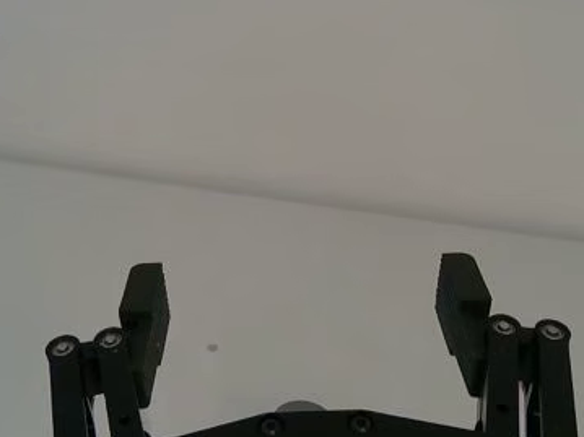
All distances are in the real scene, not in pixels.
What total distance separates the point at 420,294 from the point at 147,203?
0.855 feet

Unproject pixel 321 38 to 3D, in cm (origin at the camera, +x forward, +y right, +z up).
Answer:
(54.2, 2.5, 15.5)

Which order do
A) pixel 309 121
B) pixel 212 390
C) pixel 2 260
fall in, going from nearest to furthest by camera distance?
pixel 212 390 < pixel 2 260 < pixel 309 121

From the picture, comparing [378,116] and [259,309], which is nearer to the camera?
[259,309]

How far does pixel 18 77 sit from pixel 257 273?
0.345m

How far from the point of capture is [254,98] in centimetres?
58.8

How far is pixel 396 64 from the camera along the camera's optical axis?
53.9cm

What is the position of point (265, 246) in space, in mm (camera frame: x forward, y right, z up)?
(529, -22, -22)

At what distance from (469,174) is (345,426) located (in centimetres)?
49.1

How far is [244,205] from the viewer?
1.945 feet

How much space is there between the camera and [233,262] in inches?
19.92

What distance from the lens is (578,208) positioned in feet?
1.881

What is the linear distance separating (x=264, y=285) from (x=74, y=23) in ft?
1.039

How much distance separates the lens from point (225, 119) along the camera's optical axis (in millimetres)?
607

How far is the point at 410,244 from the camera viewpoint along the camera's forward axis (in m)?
0.546

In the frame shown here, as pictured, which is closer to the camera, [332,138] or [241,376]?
[241,376]

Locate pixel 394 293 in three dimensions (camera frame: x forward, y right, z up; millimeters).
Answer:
(480, 76, -55)

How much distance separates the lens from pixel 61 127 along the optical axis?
65.9 centimetres

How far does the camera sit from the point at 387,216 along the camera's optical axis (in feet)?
1.932

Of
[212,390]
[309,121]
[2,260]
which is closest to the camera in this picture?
[212,390]

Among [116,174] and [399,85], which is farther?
[116,174]

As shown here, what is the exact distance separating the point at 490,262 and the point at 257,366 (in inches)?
9.00

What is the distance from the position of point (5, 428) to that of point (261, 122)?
1.161 feet
